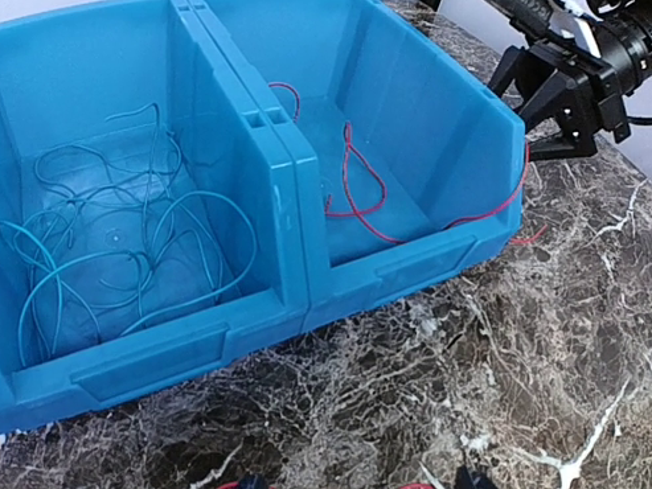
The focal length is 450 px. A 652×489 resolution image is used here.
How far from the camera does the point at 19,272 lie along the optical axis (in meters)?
0.222

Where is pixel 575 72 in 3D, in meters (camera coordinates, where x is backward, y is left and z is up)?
(-0.249, -0.160, 0.113)

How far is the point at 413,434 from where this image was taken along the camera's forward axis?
23.2 centimetres

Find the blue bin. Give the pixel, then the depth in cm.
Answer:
(279, 188), 18.3 cm

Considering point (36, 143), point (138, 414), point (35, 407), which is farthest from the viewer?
point (36, 143)

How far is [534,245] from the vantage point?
346 mm

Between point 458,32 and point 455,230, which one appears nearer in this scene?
point 455,230

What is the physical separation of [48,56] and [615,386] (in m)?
0.465

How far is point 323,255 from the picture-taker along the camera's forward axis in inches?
8.02

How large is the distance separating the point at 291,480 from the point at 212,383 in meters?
0.066

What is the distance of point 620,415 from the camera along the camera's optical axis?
25.7 centimetres

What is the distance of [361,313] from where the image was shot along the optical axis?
276 millimetres

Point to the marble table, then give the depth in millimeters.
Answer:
[575,333], 296 millimeters

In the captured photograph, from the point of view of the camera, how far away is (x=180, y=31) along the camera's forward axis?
0.257 m

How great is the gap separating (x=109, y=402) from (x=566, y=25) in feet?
1.148

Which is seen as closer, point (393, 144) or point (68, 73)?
point (68, 73)

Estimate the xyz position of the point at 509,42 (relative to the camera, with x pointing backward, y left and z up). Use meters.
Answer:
(-0.655, -0.298, 0.335)

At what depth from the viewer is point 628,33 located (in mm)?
249

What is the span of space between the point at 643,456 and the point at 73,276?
15.60 inches
